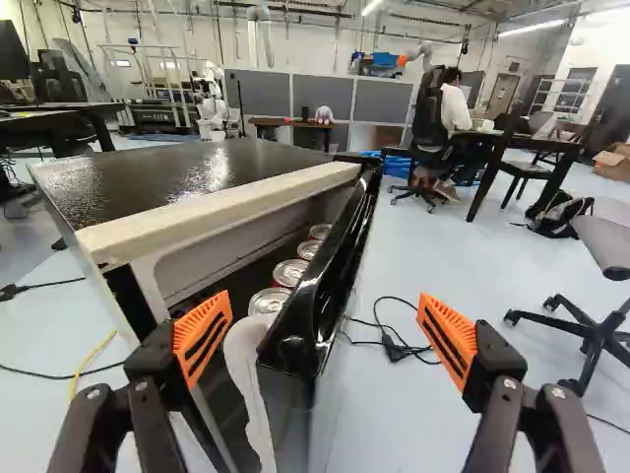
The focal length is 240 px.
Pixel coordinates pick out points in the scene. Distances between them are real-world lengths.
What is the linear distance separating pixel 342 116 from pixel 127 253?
379.0cm

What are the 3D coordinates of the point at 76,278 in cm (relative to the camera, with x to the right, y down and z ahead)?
(-137.7, 18.1, 127.3)

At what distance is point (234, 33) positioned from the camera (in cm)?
561.1

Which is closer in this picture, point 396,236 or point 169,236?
point 169,236

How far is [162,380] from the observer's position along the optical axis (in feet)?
0.36

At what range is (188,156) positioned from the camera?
0.44 metres

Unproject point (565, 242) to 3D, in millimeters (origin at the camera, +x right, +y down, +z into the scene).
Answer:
(2119, -24, 2033)

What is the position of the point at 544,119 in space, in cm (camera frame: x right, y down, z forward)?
(201.7, -115.6, 210.6)

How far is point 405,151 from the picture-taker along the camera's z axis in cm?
304.3

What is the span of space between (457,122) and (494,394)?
2.54 m

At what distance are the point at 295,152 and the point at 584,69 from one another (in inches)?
315.82

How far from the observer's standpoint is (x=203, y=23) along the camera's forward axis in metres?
5.36

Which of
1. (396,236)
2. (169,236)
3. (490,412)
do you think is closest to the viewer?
(490,412)

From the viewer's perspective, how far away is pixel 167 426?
0.09 meters

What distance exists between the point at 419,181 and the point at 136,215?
290.8 centimetres

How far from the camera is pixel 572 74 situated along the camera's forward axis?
16.631 feet

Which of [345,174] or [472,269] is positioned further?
[472,269]

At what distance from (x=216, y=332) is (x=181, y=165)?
0.34m

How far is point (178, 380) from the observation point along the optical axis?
0.12 m

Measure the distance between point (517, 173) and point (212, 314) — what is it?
3.27 metres

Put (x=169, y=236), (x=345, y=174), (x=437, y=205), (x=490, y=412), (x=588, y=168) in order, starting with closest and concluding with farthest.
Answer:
(x=490, y=412), (x=169, y=236), (x=345, y=174), (x=437, y=205), (x=588, y=168)

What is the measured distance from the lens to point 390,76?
3591mm

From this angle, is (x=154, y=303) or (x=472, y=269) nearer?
(x=154, y=303)
